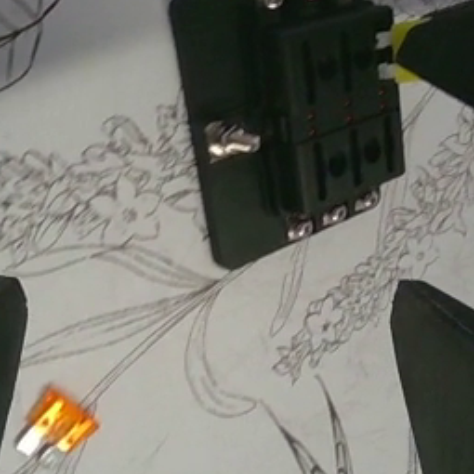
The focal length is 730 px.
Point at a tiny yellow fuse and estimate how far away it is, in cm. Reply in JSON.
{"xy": [62, 424], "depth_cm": 21.2}
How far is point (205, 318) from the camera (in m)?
0.235
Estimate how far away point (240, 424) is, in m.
0.254
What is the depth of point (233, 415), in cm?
25.0
